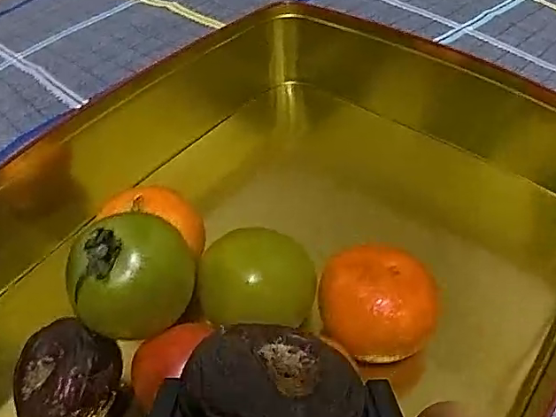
- In terms of the image's left and right, which way does the green tomato at (132, 266) go to reach the wrinkled dark fruit at (274, 403)?
- Right.
- Relative to where the wrinkled dark fruit at (274, 403) is in the frame, is the green tomato at (132, 266) up or down?
- Up.
- Compared with 20 millimetres, is the green tomato at (132, 266) narrower?
- No.
